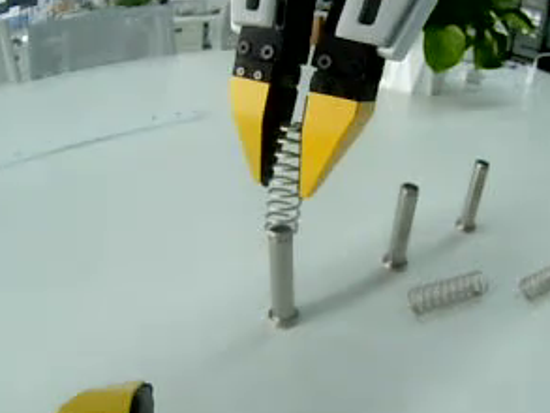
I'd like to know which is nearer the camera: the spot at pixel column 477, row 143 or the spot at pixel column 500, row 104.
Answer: the spot at pixel column 477, row 143
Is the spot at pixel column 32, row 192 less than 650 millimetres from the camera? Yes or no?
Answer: yes
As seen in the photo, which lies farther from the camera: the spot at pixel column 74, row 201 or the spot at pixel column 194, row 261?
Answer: the spot at pixel column 74, row 201
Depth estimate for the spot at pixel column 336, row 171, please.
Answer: approx. 376 millimetres
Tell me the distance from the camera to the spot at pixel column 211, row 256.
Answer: approx. 262 millimetres
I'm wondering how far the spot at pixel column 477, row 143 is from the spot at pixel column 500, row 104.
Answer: approx. 322 millimetres
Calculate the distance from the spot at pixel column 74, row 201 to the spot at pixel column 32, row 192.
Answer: approx. 64 millimetres
